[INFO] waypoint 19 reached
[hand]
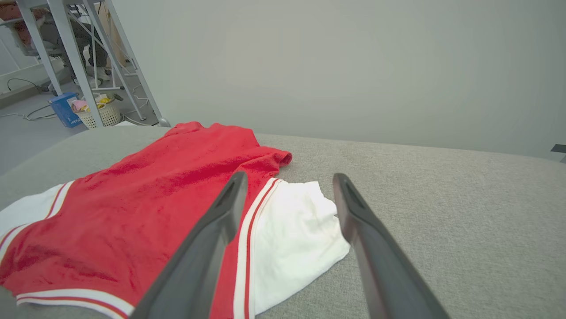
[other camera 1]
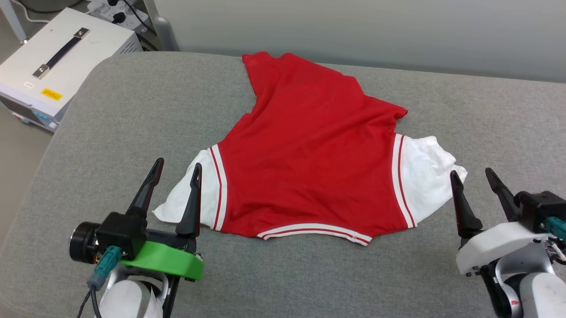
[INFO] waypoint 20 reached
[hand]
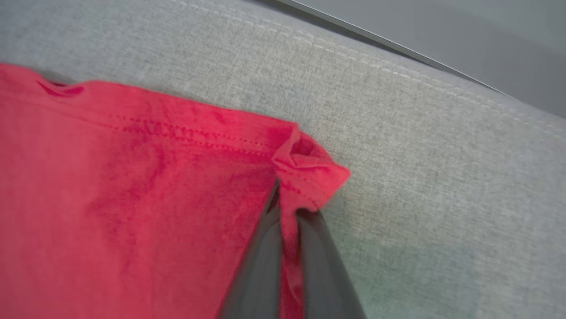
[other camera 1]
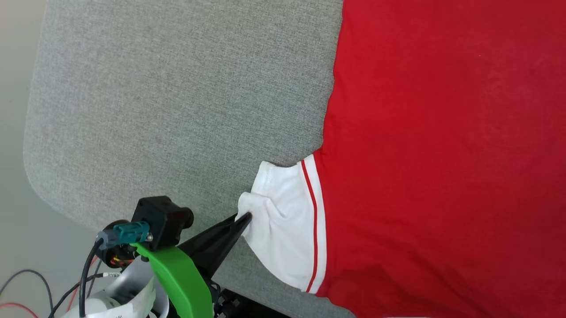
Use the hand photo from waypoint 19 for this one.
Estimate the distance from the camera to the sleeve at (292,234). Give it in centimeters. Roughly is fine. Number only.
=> 22
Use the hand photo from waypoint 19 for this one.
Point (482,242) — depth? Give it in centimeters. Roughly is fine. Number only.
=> 21
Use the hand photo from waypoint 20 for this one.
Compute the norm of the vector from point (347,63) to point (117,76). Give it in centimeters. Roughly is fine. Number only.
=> 12
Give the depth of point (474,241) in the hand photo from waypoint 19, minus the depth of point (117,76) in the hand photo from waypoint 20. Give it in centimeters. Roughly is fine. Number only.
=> 9
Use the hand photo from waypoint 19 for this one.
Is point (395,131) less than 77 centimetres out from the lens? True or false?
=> True
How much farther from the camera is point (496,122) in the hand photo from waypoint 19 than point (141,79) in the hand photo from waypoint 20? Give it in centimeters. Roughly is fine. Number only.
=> 33
